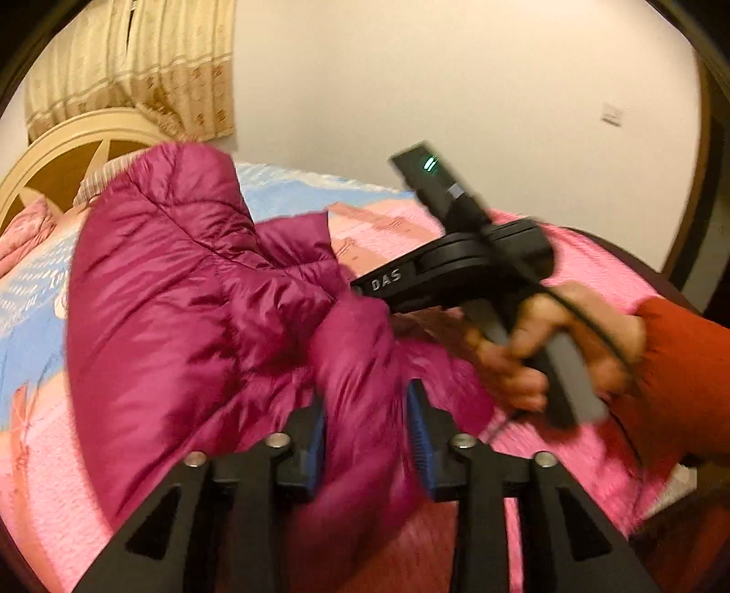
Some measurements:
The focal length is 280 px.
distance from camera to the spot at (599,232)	36.9 inches
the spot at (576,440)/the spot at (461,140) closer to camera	the spot at (576,440)
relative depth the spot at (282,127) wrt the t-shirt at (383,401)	not found
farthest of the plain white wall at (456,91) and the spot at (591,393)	the plain white wall at (456,91)
